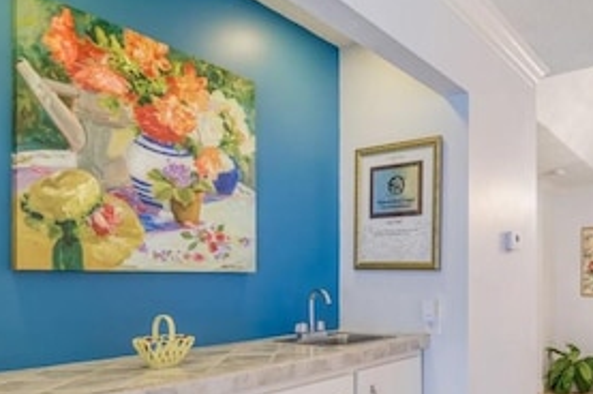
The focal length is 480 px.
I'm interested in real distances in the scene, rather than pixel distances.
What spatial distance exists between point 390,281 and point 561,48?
148cm

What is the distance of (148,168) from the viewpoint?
6.40ft

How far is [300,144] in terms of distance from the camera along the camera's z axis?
2468 millimetres

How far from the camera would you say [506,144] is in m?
2.35

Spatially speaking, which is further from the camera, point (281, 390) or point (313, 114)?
point (313, 114)

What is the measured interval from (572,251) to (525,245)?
3.48 metres

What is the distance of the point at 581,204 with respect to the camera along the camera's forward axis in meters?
5.23

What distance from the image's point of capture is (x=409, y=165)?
2.27m

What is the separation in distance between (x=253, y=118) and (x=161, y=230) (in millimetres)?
634

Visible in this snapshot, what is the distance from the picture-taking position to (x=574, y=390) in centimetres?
458

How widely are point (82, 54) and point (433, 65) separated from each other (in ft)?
3.84

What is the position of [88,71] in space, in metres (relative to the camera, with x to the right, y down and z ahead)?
(-0.60, -0.36, 1.87)

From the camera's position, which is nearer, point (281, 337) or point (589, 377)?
point (281, 337)

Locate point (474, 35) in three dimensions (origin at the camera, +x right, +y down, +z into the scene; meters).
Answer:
(0.81, -0.69, 2.16)

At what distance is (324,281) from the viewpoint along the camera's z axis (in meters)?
2.47

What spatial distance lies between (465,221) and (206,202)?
106 centimetres

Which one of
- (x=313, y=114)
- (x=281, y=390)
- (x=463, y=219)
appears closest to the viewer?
(x=281, y=390)

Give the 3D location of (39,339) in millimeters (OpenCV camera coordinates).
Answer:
(-740, 459, 1655)

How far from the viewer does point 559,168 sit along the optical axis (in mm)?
4525

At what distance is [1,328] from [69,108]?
70 centimetres

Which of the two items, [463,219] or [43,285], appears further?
[463,219]

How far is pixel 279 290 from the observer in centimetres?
227

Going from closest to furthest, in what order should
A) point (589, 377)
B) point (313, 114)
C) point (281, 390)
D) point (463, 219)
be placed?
point (281, 390) → point (463, 219) → point (313, 114) → point (589, 377)
